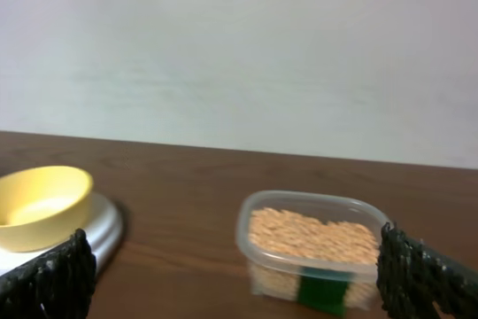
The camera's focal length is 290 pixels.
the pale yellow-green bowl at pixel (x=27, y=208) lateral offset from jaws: Left 25 cm
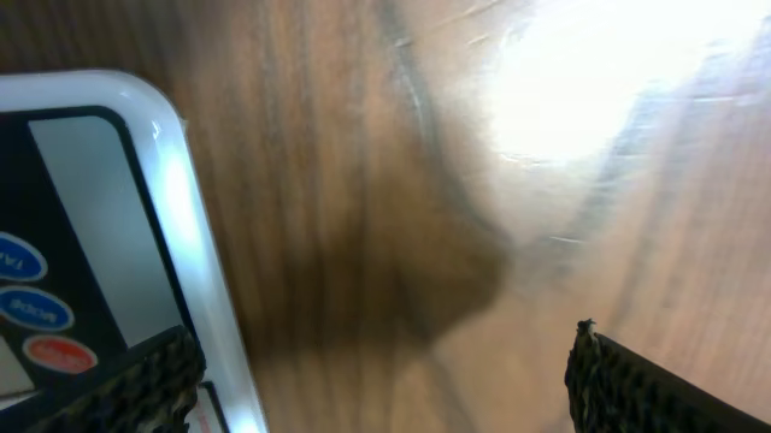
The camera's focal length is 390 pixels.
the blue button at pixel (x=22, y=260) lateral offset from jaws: Left 8 cm
